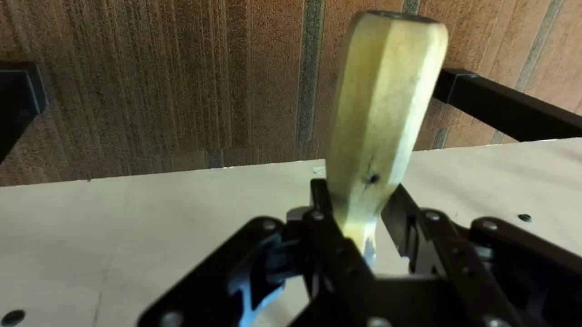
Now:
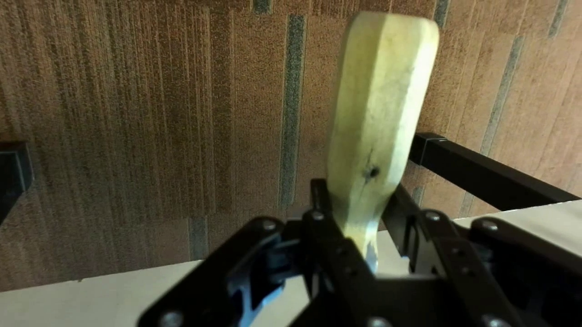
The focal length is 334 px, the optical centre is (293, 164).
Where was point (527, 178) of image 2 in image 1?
[566, 115]
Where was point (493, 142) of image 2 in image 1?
[528, 83]
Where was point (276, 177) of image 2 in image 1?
[293, 111]
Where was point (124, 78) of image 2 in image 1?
out of view
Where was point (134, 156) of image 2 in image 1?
[147, 83]
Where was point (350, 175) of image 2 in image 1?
moved
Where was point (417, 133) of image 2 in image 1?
[447, 69]
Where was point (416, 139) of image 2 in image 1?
[445, 75]
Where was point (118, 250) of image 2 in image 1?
hidden
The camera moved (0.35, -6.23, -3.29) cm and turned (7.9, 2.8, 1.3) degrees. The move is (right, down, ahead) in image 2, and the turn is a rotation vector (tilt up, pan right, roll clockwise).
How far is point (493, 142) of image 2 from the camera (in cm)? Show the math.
Match in image 1: (528, 83)
Lens distortion: small
Without the rotation = (528, 83) rotated by (-7.9, -2.8, -1.3) degrees = (498, 127)
Shift in y = 127 - 142 = -15 px
Pixels from centre = 127 - 164 = -37 px
Depth = (focal length * move down - pixels from centre * move ahead) / shift = (334 * (-6.23) - (-37) * (-3.29)) / (-15) = (-2080.82 - 121.73) / (-15) = -2202.55 / (-15) = 146.8 cm
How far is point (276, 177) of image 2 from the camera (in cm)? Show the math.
Match in image 1: (293, 111)
Lens distortion: small
Without the rotation = (293, 111) rotated by (-7.9, -2.8, -1.3) degrees = (276, 158)
Shift in y = 158 - 177 = -19 px
Pixels from centre = 158 - 164 = -6 px
Depth = (focal length * move down - pixels from centre * move ahead) / shift = (334 * (-6.23) - (-6) * (-3.29)) / (-19) = (-2080.82 - 19.74) / (-19) = -2100.56 / (-19) = 110.6 cm
